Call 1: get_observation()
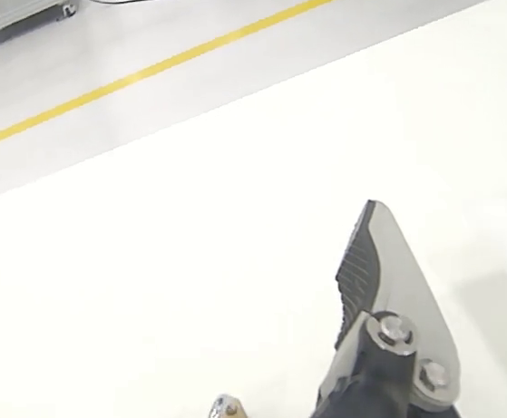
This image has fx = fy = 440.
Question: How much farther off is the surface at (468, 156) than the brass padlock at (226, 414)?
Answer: roughly 13.8 centimetres

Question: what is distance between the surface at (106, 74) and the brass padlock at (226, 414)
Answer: roughly 208.6 centimetres

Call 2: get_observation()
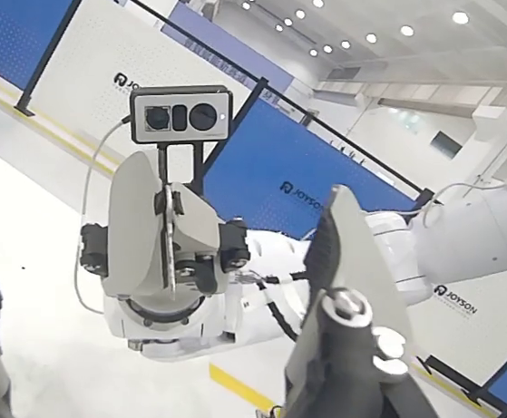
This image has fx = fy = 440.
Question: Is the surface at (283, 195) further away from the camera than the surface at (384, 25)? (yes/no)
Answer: no

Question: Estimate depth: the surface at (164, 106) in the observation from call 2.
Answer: roughly 27.3 centimetres

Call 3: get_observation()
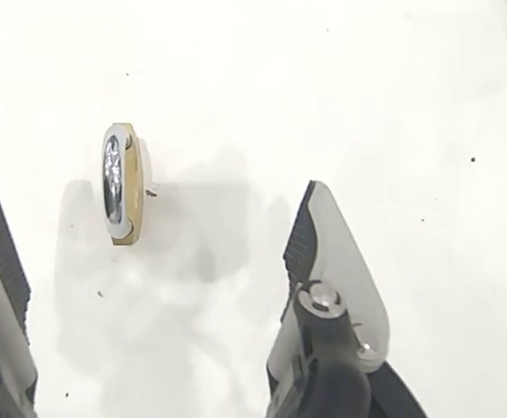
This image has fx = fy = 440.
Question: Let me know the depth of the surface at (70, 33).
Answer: roughly 18.2 centimetres

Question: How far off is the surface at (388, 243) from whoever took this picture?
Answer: roughly 20.7 centimetres

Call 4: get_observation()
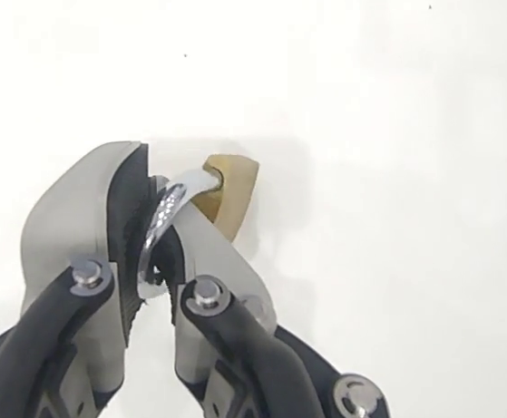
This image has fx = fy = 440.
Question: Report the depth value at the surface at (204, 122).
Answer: roughly 16.9 centimetres

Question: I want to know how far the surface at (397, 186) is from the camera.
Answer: roughly 17.8 centimetres

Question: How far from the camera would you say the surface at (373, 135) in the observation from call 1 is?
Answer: roughly 44.2 centimetres

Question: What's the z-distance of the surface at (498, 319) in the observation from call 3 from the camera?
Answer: roughly 21.5 centimetres

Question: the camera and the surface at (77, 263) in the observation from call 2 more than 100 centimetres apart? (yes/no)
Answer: no

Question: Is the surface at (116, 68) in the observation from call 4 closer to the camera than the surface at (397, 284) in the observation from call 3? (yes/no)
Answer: yes

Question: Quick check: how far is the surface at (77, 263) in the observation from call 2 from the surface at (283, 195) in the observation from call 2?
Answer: roughly 297.4 centimetres

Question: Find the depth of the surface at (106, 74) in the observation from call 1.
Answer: roughly 205.8 centimetres

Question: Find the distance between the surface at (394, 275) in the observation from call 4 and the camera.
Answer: roughly 18.1 centimetres

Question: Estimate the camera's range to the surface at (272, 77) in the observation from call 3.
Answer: roughly 19.7 centimetres

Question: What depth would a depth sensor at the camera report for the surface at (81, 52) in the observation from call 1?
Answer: roughly 228.9 centimetres

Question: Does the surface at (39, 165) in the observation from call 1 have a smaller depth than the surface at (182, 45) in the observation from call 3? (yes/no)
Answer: no

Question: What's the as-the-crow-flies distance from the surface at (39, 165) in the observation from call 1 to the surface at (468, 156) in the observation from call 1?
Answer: roughly 165.3 centimetres

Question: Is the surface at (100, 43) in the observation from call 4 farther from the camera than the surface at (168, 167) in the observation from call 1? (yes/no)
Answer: no

